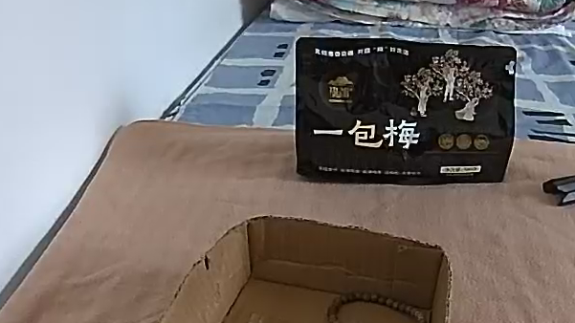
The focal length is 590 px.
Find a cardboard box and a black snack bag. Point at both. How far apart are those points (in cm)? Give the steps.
Cardboard box: at (270, 276), depth: about 47.9 cm
Black snack bag: at (387, 108), depth: about 58.7 cm
Offset in the image plane: about 19.8 cm
Depth offset = 58.7 - 47.9 = 10.8 cm
Straight-line distance = sqrt(offset in the image plane^2 + depth offset^2) = sqrt(19.8^2 + 10.8^2) = 22.6 cm
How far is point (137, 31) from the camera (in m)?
0.735
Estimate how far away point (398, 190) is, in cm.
60.8
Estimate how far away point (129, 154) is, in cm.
66.8
